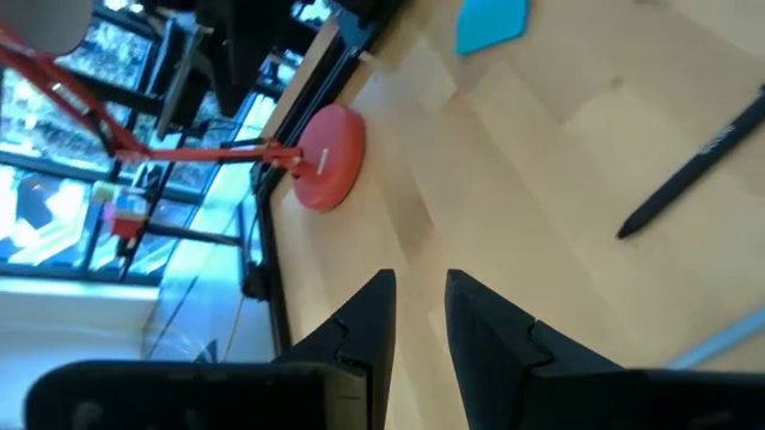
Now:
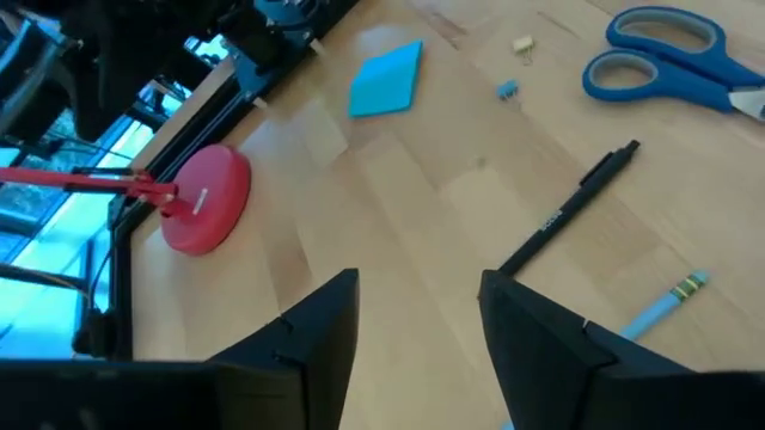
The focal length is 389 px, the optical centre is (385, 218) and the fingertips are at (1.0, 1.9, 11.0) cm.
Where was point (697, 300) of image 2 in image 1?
out of view
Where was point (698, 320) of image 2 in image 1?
out of view
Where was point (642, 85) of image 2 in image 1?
out of view
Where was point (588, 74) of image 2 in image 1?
out of view
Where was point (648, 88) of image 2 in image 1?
out of view
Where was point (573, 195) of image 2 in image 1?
[751, 104]
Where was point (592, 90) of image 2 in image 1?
out of view
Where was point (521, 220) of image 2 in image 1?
[673, 143]
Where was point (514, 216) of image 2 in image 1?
[663, 140]
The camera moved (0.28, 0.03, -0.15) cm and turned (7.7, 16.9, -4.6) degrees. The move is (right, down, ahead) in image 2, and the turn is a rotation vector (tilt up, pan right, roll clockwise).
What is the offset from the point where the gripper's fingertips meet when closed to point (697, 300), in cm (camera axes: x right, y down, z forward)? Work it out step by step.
In image 1: out of view, so can't triangulate
Depth: about 21.2 cm
Right of the camera: about 17.3 cm
Down from the camera: about 4.5 cm
From the fingertips = (right, down, depth) - fingertips = (17.3, 4.5, 21.2) - (1.0, 1.9, 11.0) = (16.3, 2.6, 10.2) cm
Between the fingers? no
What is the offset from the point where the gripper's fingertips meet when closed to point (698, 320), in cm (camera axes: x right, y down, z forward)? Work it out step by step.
In image 1: out of view, so can't triangulate
Depth: about 20.9 cm
Right of the camera: about 17.1 cm
Down from the camera: about 5.6 cm
From the fingertips = (right, down, depth) - fingertips = (17.1, 5.6, 20.9) - (1.0, 1.9, 11.0) = (16.1, 3.7, 9.9) cm
Between the fingers? no
